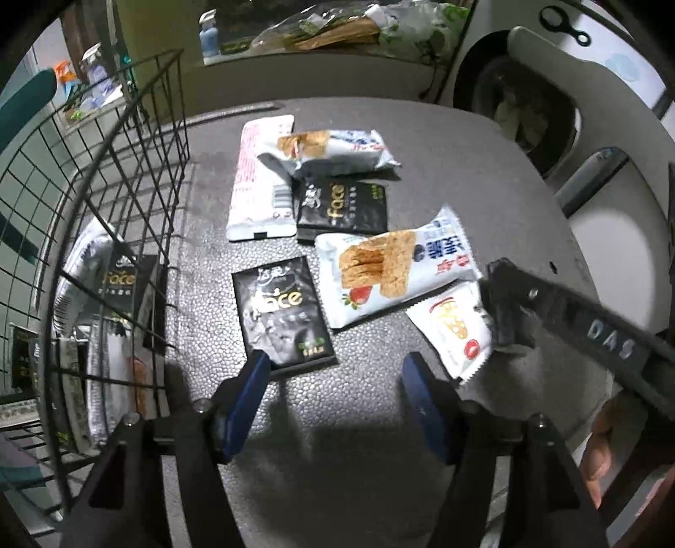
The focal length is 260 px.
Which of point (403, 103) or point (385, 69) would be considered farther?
point (385, 69)

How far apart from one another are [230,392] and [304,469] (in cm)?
8.7

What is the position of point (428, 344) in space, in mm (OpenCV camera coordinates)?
(64, 39, 164)

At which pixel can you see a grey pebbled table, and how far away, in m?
[464, 168], 0.236 m

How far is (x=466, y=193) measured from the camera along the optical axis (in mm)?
221

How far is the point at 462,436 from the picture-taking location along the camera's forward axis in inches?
2.52

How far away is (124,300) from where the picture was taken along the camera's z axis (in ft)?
0.40

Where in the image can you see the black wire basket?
[126,177]

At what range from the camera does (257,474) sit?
12.4 cm

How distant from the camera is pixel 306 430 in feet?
0.45

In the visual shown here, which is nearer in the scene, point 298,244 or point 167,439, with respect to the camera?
point 167,439

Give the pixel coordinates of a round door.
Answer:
(527, 105)

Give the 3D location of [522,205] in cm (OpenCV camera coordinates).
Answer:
(21.7, -9.4, 23.1)

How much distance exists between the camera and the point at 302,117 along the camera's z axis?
23.8 centimetres

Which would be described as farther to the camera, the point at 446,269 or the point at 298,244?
the point at 298,244

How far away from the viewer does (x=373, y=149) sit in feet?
0.62

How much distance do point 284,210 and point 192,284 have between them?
0.08 m

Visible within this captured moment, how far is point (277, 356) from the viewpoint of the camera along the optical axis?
134 millimetres

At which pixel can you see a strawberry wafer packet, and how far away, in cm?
[392,278], 15.5 cm

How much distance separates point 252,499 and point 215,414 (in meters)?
0.10

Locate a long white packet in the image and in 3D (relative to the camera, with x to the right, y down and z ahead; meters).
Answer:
(257, 181), at (-0.061, -0.083, 0.187)

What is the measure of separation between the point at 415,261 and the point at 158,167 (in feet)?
0.84
